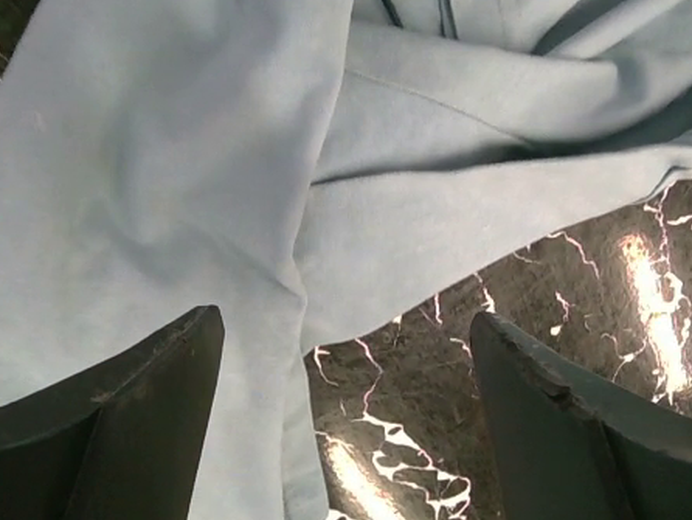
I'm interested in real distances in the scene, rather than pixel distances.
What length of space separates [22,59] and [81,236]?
5.7 centimetres

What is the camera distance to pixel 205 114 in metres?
0.182

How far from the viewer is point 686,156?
238 millimetres

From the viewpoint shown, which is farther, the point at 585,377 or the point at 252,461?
the point at 252,461

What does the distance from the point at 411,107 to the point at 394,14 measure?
4.0cm

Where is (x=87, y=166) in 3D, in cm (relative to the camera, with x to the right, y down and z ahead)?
(-8.2, -3.0, 19.2)

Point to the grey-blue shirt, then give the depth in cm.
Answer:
(165, 176), 19.0 cm

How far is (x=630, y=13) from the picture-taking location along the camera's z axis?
0.777 feet

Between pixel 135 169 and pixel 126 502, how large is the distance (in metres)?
0.124

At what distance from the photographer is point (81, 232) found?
197 millimetres

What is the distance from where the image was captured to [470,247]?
240 millimetres

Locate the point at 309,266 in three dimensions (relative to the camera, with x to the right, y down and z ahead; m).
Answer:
(-0.013, 0.002, 0.219)

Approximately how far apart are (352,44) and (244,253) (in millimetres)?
81

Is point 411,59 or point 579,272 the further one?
point 579,272

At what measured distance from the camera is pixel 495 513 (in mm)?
356

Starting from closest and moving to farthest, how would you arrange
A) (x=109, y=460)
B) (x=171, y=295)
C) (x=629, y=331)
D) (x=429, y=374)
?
(x=109, y=460) < (x=171, y=295) < (x=429, y=374) < (x=629, y=331)

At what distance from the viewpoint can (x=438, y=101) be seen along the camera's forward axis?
0.707 ft

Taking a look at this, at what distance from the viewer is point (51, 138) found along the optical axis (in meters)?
0.188
